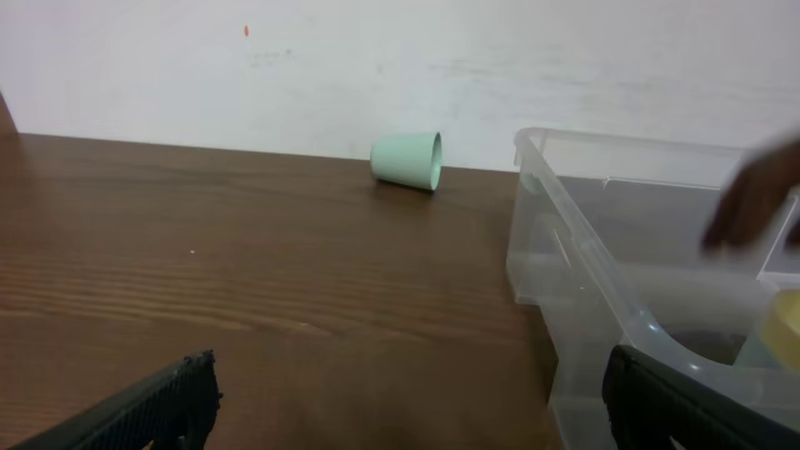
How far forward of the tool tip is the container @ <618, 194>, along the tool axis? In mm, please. Looks like 285 millimeters.
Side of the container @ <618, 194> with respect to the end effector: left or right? right
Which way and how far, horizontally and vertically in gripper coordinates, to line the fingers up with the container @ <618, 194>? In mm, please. Move the gripper 202 millimeters right and 68 millimeters down.
